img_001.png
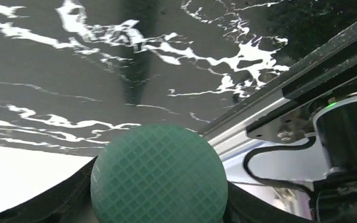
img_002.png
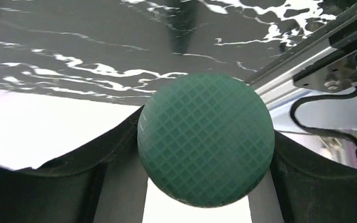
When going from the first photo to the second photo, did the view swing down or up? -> down
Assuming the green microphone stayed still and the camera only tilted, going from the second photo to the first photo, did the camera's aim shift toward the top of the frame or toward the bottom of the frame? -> toward the top of the frame
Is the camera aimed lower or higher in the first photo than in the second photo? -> higher
